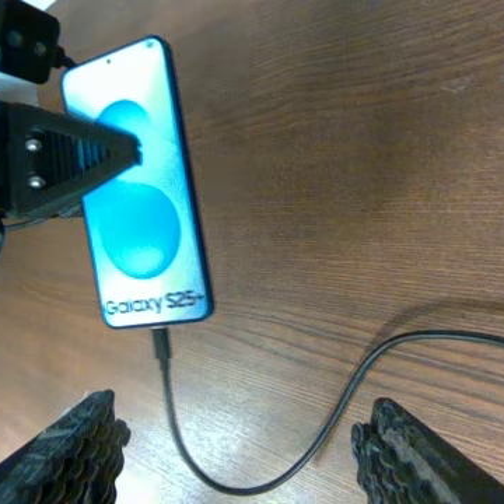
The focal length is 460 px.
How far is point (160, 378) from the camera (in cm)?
42.3
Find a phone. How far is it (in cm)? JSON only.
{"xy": [119, 88], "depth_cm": 25.3}
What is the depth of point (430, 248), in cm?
25.1
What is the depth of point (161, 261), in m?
0.254
